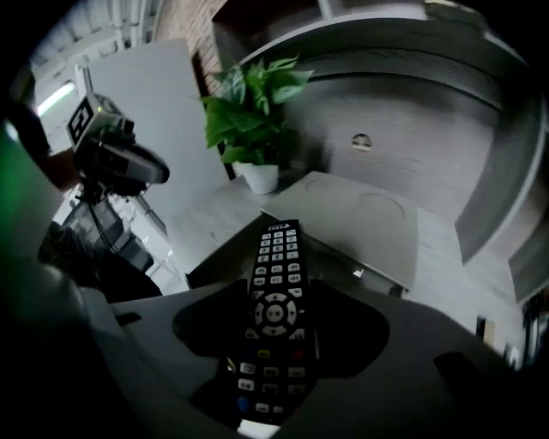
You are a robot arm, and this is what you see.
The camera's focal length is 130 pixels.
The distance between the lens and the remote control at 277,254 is 11.4 cm.
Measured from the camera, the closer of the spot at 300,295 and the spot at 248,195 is the spot at 300,295.
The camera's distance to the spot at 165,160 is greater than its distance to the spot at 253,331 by 42.8 cm.
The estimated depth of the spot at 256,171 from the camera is 29.9 cm.
